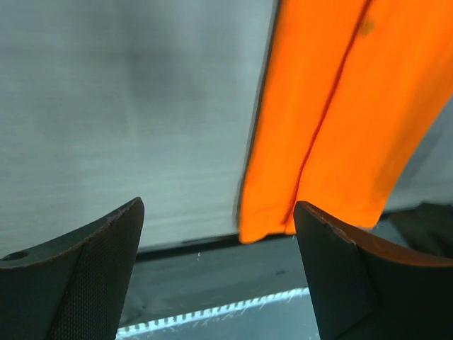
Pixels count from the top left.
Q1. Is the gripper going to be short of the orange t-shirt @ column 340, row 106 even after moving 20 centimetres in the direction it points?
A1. No

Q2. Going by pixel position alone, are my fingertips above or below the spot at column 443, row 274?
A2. Above

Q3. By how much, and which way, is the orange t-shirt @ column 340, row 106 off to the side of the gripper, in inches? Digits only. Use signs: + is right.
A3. +4

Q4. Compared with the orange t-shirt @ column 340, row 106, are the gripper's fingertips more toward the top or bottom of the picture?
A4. Bottom

